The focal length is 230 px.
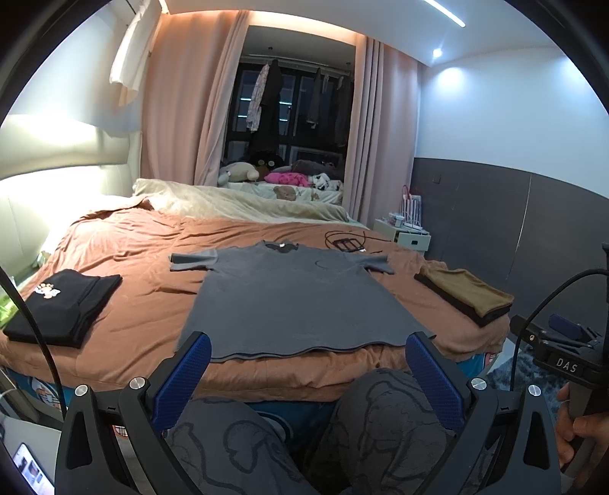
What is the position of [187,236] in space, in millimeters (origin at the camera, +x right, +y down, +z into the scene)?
(-535, -123, 972)

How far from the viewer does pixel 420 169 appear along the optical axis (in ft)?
6.423

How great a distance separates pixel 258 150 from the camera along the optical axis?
2.055 m

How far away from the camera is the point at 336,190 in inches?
84.03

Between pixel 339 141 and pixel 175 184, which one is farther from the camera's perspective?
pixel 339 141

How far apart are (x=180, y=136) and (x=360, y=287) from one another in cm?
170.4

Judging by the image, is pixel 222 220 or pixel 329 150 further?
pixel 329 150

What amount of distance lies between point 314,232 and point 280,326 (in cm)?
76.6

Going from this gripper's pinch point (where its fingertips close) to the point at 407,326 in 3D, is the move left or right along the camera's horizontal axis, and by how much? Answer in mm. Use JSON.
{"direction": "right", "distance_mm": 243}

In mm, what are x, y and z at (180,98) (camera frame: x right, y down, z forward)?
(-946, -1262, 1275)

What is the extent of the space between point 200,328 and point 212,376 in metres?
0.121

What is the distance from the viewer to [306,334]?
45.1 cm

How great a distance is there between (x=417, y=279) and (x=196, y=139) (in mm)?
1751

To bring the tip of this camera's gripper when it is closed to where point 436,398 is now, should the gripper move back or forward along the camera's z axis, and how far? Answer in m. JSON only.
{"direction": "back", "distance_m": 0.058}

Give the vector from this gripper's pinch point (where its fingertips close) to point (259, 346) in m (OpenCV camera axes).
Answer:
(-0.080, 0.113, 0.266)

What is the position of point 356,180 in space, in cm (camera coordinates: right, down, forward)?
(44.4, -71.0, 189.0)

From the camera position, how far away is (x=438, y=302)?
0.655m

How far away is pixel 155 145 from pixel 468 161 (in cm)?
246.6

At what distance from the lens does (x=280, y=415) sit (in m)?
0.329

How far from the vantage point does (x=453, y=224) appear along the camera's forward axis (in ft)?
5.344

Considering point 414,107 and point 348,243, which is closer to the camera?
point 348,243

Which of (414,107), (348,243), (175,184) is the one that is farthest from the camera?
(414,107)

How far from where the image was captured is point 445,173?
5.442 feet

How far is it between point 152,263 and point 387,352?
2.516ft

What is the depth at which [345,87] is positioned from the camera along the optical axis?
6.540 ft

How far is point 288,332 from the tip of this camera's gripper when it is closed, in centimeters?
33.4

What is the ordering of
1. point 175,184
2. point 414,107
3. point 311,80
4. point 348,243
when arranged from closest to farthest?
point 348,243 < point 175,184 < point 414,107 < point 311,80
